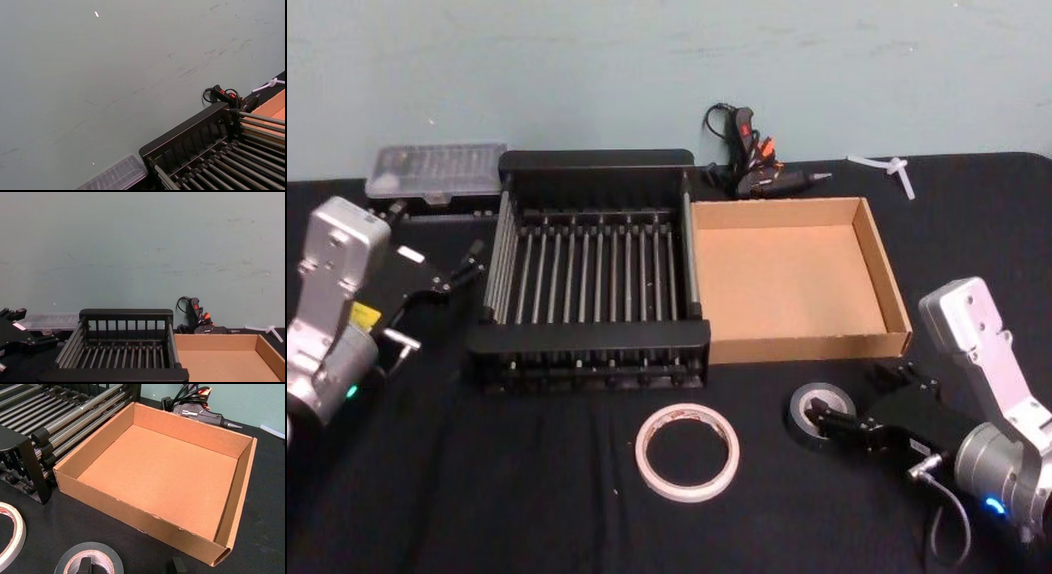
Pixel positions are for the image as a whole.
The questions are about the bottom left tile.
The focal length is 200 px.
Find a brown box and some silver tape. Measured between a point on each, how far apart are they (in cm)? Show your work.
Brown box: at (113, 500), depth ≈ 20.8 cm
Silver tape: at (113, 563), depth ≈ 17.9 cm
Offset across the image ≈ 5.7 cm
Depth offset = 20.8 − 17.9 = 2.9 cm
Straight-line distance = √(offset across the image² + depth offset²) = √(5.7² + 2.9²) = 6.4 cm
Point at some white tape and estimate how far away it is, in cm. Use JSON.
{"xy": [18, 530], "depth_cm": 20.5}
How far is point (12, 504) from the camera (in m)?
0.242
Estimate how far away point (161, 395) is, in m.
0.423
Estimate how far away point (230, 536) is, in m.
0.177
